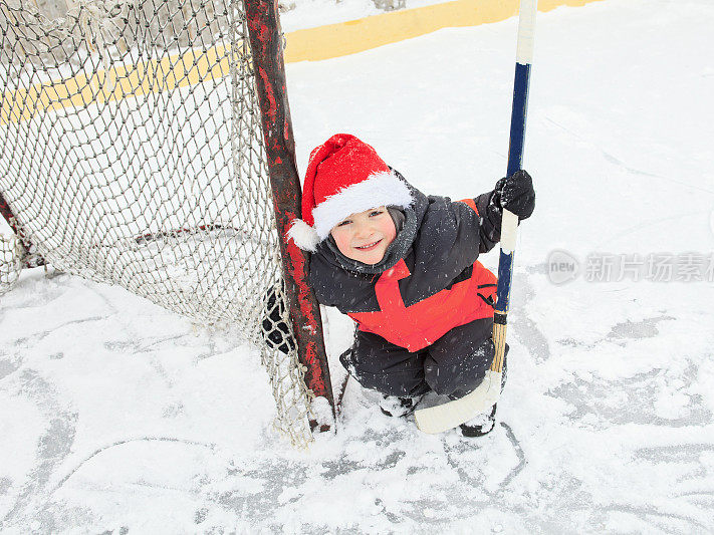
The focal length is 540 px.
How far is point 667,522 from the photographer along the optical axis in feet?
4.28

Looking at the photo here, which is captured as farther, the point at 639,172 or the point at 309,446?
the point at 639,172

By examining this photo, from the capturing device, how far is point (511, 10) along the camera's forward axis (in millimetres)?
4243

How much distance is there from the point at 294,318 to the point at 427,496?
588mm

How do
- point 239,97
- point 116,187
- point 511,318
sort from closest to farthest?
point 239,97, point 511,318, point 116,187

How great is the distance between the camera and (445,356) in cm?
150

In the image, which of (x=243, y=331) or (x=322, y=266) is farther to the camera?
(x=243, y=331)

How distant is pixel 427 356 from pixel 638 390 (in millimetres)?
646

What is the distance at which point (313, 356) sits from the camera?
4.84ft

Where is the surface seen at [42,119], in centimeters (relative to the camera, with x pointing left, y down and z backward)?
(97, -46, -171)

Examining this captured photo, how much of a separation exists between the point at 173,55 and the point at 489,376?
11.1ft

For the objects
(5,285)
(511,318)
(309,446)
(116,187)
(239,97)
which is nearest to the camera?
(239,97)

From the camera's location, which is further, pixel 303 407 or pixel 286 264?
pixel 303 407

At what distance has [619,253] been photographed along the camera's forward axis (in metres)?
2.11

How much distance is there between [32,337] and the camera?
208 cm

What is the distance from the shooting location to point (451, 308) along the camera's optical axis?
4.82 ft

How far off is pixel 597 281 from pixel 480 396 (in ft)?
2.67

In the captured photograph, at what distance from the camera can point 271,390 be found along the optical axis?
1775 millimetres

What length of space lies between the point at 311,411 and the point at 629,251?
139cm

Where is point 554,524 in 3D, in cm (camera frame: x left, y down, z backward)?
(-49, 63, -133)

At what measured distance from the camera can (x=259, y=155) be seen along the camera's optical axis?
1173 millimetres

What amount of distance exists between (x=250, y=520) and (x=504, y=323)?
851 millimetres

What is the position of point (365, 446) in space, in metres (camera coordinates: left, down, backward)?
(-0.02, 0.52, -1.58)
